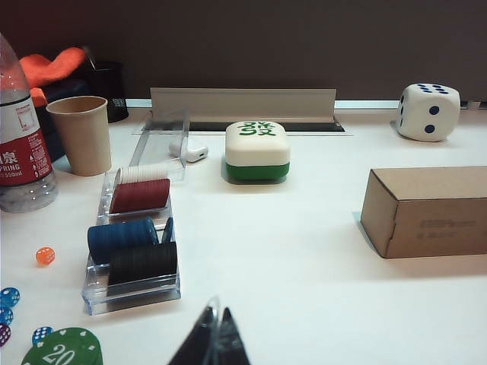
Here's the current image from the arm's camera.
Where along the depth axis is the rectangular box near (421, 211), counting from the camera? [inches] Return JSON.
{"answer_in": 12.4}

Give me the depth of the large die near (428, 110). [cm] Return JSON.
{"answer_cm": 57.1}

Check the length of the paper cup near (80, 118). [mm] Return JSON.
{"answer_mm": 108}

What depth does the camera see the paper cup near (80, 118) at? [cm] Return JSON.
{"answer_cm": 43.7}

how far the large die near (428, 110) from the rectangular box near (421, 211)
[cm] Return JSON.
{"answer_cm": 32.5}

